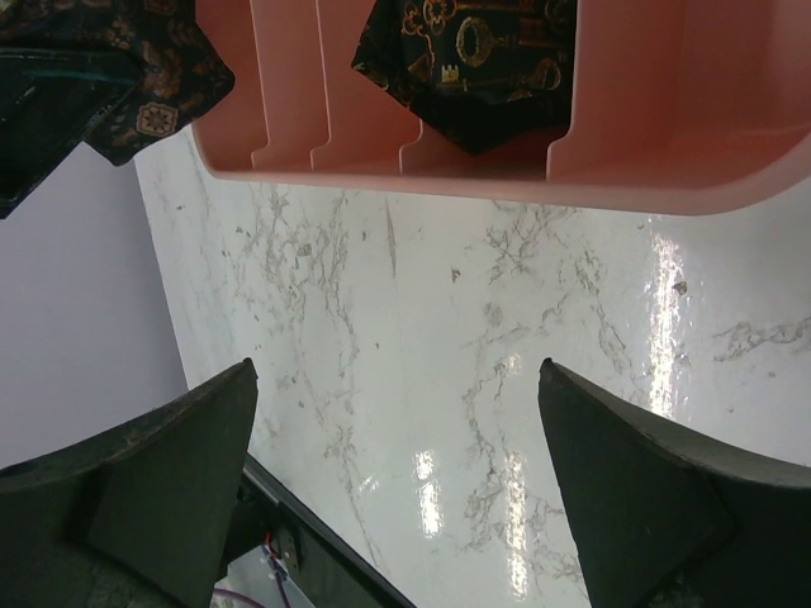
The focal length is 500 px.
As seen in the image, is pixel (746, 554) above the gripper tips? No.
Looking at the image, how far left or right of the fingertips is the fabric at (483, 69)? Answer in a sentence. Compared with the fingertips, the fabric at (483, 69) sits off to the side by 2.2cm to the right.
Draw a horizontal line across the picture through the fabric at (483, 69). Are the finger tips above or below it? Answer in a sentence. The finger tips appear below the fabric at (483, 69) in the picture.
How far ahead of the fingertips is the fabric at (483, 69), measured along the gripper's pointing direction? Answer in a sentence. The approach-axis offset between the TCP and the fabric at (483, 69) is 4.2cm.
